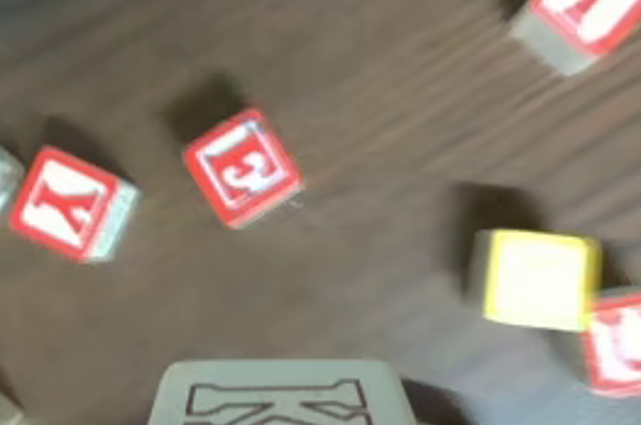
How far should the jaws open to grab the yellow block @ (539,265)? around 0.036 m
Where along the depth axis is the yellow block @ (539,265), counting from the camera? around 0.263 m
